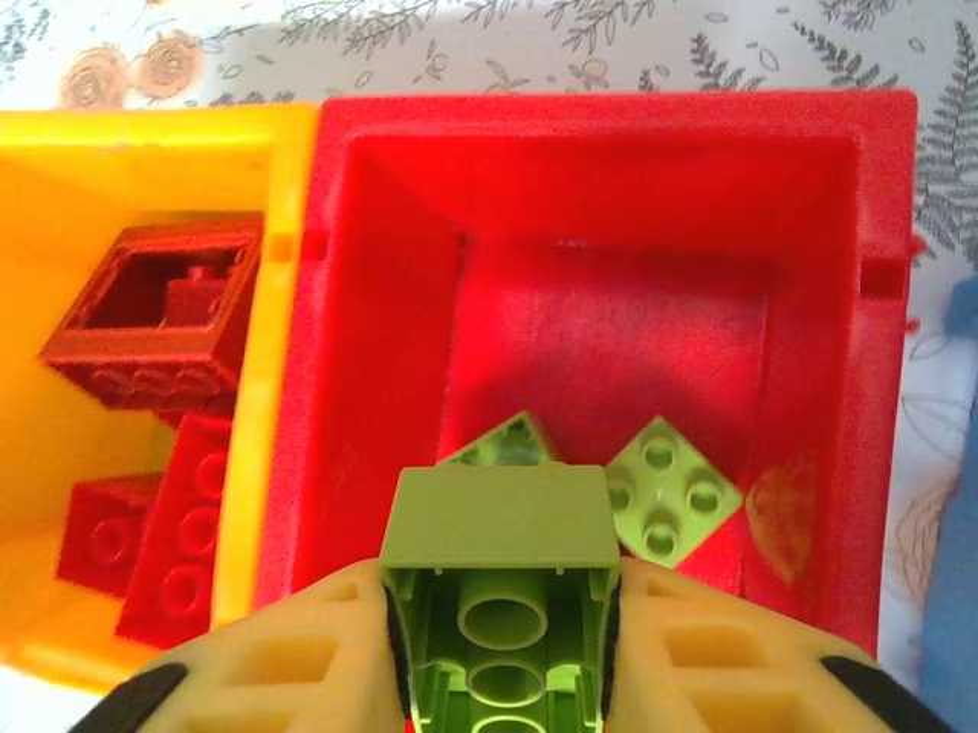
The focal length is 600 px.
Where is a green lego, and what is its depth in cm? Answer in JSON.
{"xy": [500, 556], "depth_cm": 7.8}
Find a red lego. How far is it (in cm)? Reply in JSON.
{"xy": [150, 336], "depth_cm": 17.3}
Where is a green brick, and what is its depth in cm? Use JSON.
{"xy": [514, 443], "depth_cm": 17.2}
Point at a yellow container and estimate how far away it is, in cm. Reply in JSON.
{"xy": [83, 176], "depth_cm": 17.5}
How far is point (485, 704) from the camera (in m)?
0.10
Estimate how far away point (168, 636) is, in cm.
16.1
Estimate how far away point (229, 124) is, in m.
0.14
